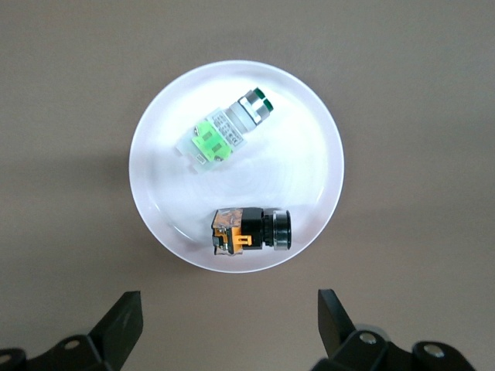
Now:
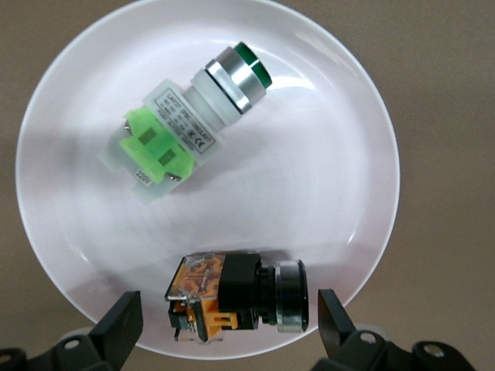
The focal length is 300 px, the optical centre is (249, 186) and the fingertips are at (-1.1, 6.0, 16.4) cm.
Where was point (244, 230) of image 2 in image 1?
[254, 195]
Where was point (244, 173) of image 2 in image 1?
[255, 160]
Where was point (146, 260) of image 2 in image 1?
[194, 212]
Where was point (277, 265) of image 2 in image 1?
[274, 212]
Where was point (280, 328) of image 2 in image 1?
[275, 248]
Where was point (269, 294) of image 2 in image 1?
[269, 226]
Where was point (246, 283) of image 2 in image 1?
[257, 220]
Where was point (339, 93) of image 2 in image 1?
[310, 116]
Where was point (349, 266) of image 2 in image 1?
[314, 219]
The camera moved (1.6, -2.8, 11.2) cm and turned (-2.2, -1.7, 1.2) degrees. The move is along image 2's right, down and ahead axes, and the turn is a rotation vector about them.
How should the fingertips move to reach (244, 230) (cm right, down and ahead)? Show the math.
In image 1: (254, 195)
Lens distortion: small
With the camera's turn undone = (254, 195) rotated by (2.2, 1.7, -1.2) degrees = (263, 183)
Parallax in y = 183 - 230 = -47 px
Pixels from centre = 183 - 186 = -3 px
Depth = (focal length · move down - pixels from centre · move ahead) / parallax = (300 · (-2.8) - (-3) · 11.2) / (-47) = (-840 - (-33.6)) / (-47) = -806.4 / (-47) = 17.2 cm
Right of the camera = (x - centre x) · depth / focal length = (244 - 249) · 17.2 / 300 = -0.3 cm
Down from the camera = (y - centre y) · depth / focal length = (230 - 186) · 17.2 / 300 = 2.5 cm
Offset = (right, down, depth) - fingertips = (-0.3, 2.5, 17.2) - (-1.1, 6.0, 16.4) = (0.8, -3.5, 0.8) cm
If I closed now, would that point be between the fingertips? no
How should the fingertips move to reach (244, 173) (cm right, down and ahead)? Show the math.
In image 1: (255, 160)
Lens distortion: small
With the camera's turn undone = (255, 160) rotated by (2.2, 1.7, -1.2) degrees = (263, 148)
Parallax in y = 148 - 173 = -25 px
Pixels from centre = 148 - 186 = -38 px
Depth = (focal length · move down - pixels from centre · move ahead) / parallax = (300 · (-2.8) - (-38) · 11.2) / (-25) = (-840 - (-425.6)) / (-25) = -414.4 / (-25) = 16.6 cm
Right of the camera = (x - centre x) · depth / focal length = (244 - 249) · 16.6 / 300 = -0.3 cm
Down from the camera = (y - centre y) · depth / focal length = (173 - 186) · 16.6 / 300 = -0.7 cm
Offset = (right, down, depth) - fingertips = (-0.3, -0.7, 16.6) - (-1.1, 6.0, 16.4) = (0.8, -6.7, 0.2) cm
If I closed now, would that point be between the fingertips? no
